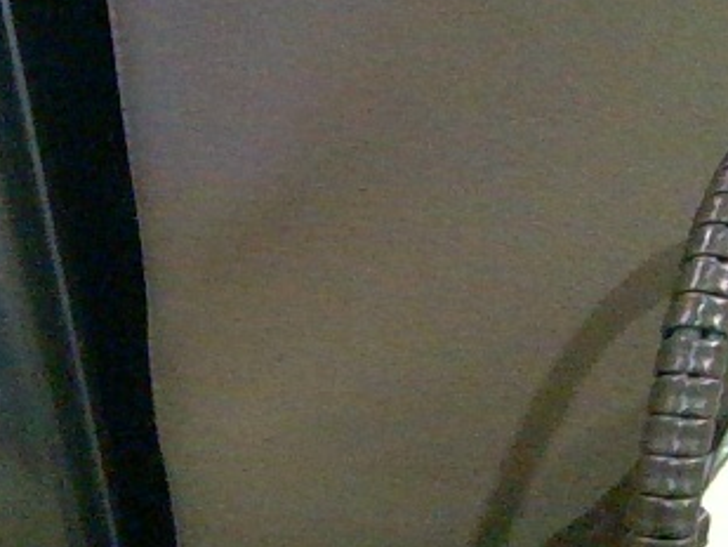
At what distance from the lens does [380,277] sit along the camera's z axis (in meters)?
0.288

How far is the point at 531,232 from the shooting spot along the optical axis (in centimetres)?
27.8

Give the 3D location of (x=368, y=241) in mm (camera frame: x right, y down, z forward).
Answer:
(1, -10, 281)

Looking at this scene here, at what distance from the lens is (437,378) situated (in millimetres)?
307

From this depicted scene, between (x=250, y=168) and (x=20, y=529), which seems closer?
(x=250, y=168)

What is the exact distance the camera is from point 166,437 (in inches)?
13.08

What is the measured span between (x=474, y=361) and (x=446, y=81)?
0.311ft

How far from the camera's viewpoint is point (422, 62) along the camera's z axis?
0.249m

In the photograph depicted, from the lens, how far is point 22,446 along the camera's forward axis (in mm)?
313

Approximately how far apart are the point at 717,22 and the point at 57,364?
0.221 meters

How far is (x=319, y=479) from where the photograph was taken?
0.332 metres

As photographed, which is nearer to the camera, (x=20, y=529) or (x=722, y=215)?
(x=722, y=215)

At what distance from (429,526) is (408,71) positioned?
16.8 centimetres

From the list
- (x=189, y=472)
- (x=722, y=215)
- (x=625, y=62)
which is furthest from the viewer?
(x=189, y=472)

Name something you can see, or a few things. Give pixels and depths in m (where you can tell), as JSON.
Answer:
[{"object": "corrugated cable", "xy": [707, 366]}, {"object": "dull tan panel", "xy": [470, 86], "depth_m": 0.253}]

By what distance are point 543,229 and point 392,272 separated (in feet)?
0.151

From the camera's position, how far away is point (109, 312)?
1.041 ft

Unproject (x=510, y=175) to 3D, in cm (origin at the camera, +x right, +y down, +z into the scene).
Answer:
(4.1, -2.8, 26.8)
